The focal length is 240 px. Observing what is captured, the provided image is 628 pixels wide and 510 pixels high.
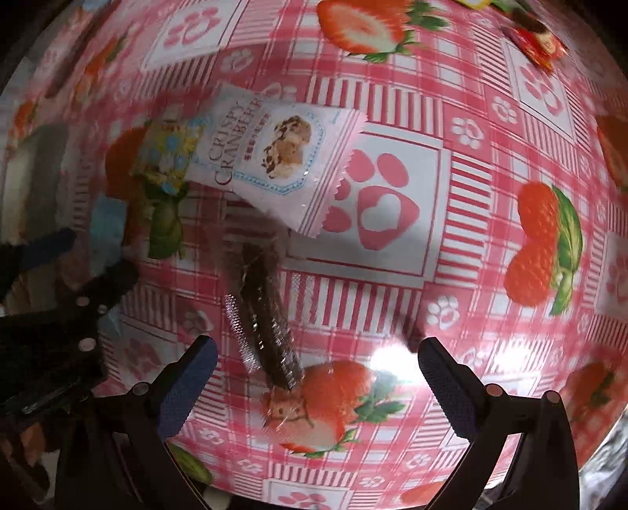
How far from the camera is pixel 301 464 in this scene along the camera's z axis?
0.519 feet

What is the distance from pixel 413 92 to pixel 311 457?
270mm

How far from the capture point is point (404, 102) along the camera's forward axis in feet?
0.35

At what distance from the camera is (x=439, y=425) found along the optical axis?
14.5 cm

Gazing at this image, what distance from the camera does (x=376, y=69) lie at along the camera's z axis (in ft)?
0.34

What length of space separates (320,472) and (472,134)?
0.923 feet

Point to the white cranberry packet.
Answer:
(274, 156)

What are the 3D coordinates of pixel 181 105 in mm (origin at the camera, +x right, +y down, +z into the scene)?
(-89, -108, 115)

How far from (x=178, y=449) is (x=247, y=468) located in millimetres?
77

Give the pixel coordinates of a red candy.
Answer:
(538, 39)

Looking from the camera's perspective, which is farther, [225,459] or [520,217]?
[225,459]

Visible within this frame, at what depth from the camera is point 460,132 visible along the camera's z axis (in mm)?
108

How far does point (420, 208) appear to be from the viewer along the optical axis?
12.0 centimetres

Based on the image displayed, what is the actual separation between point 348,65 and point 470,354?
199 mm

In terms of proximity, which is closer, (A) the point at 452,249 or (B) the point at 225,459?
(A) the point at 452,249

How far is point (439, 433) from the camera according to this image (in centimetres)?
14.6

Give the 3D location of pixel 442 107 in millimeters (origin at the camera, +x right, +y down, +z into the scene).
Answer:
(75, -95, 106)

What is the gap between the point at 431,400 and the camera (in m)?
0.14
